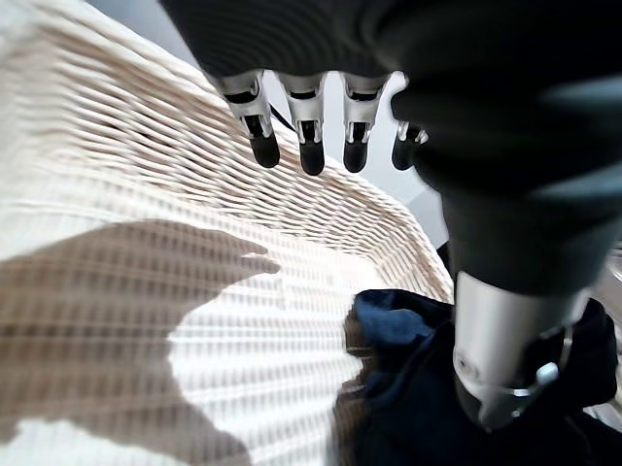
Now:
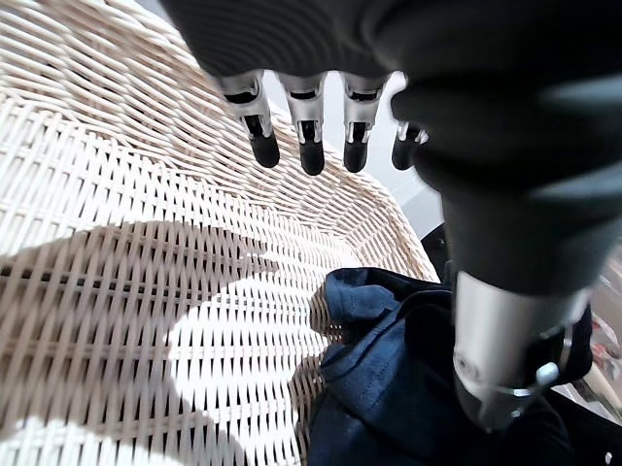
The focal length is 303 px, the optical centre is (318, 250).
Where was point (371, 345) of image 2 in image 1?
[412, 374]
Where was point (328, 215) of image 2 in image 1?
[351, 235]
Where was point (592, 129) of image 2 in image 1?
on the gripper
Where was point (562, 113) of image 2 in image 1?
on the gripper
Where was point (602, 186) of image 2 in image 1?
on the gripper
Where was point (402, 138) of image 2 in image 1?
on the gripper
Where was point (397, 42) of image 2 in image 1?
on the gripper
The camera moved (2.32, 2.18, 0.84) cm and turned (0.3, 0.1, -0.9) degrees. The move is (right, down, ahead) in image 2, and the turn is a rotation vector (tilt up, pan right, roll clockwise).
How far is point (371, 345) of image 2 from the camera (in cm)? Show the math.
In image 1: (412, 374)
Lens distortion: small
Corrected for the turn = (412, 374) rotated by (-0.3, -0.1, 0.9) degrees = (410, 377)
Shift in x = 410 − 371 = 39 px
Pixels from centre = 410 − 318 = 92 px
Depth = (focal length × move right − pixels from centre × move ahead) ÷ shift = (303 × 2.32 − 92 × 0.84) ÷ 39 = (702.96 − 77.28) ÷ 39 = 625.68 ÷ 39 = 16.0 cm
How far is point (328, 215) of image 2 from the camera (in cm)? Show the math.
In image 1: (351, 235)
Lens distortion: small
Corrected for the turn = (351, 235) rotated by (-0.3, -0.1, 0.9) degrees = (351, 237)
Shift in x = 351 − 328 = 23 px
Pixels from centre = 351 − 318 = 33 px
Depth = (focal length × move right − pixels from centre × move ahead) ÷ shift = (303 × 2.32 − 33 × 0.84) ÷ 23 = (702.96 − 27.72) ÷ 23 = 675.24 ÷ 23 = 29.4 cm
